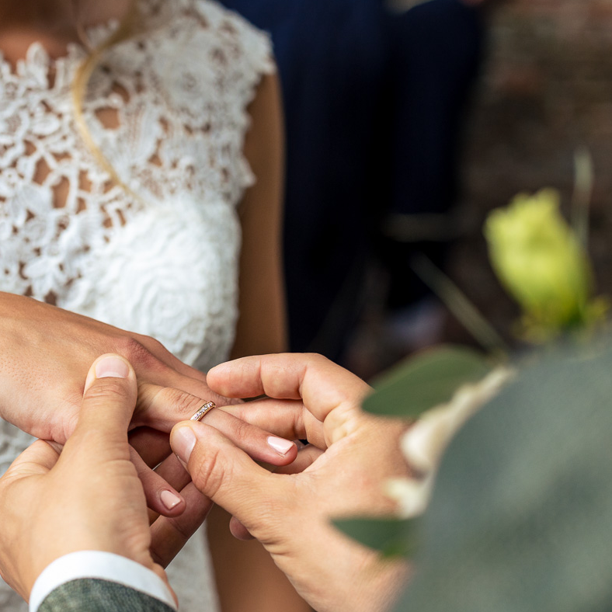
### How far does the camera sit from the white shirt cuff?
(1) 33.6 cm
(2) 8.6 cm
(3) 66.1 cm
(4) 17.0 cm
(3)

